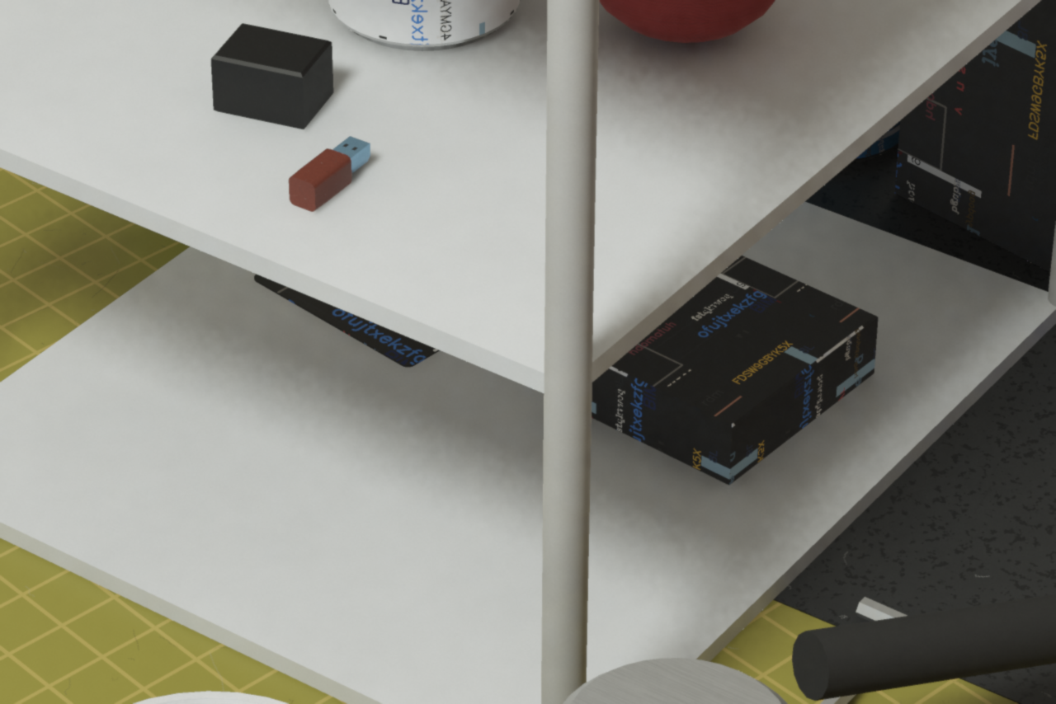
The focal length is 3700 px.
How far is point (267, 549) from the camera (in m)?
1.291
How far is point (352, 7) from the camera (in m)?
1.250
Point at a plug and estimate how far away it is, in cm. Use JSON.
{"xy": [327, 174], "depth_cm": 117.0}
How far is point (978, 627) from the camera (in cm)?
117.0
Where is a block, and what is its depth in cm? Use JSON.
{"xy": [272, 76], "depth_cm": 120.3}
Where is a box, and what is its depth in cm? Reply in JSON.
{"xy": [737, 370], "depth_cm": 133.3}
